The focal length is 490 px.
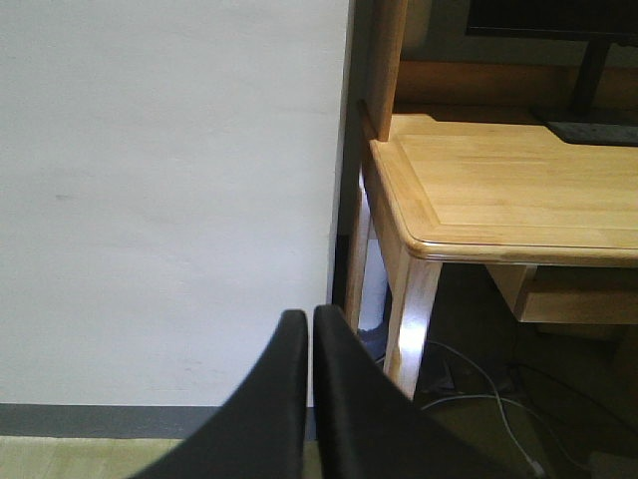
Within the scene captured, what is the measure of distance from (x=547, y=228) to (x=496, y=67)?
0.492 meters

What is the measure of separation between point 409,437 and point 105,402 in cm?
115.7

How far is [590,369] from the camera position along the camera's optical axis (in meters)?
1.394

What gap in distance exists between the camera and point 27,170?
795mm

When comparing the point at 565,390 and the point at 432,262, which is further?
the point at 565,390

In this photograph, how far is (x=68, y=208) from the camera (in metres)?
0.830

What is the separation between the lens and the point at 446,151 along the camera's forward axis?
0.763 metres

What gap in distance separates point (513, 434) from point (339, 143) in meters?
0.886

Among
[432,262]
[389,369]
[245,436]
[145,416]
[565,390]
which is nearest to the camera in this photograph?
[245,436]

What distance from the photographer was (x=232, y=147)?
30.80 inches

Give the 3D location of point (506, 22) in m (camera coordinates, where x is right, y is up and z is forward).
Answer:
(0.307, 0.304, 0.772)

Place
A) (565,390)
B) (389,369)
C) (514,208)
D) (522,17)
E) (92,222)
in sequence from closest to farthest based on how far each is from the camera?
(514,208), (389,369), (522,17), (92,222), (565,390)

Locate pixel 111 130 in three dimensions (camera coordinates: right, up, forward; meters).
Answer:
(-0.303, 0.136, 0.764)

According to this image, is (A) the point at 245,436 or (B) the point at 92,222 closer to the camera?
(A) the point at 245,436

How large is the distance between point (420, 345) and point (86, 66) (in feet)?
1.978

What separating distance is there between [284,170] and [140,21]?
0.297 m

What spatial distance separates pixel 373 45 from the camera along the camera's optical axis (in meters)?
0.849

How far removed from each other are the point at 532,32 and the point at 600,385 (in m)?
1.029

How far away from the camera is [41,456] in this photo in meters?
1.070

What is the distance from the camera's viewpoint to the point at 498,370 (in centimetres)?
136.9

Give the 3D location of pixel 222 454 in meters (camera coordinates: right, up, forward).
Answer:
(-0.011, -0.030, 0.063)

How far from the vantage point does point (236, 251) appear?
882 millimetres

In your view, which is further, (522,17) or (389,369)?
(522,17)
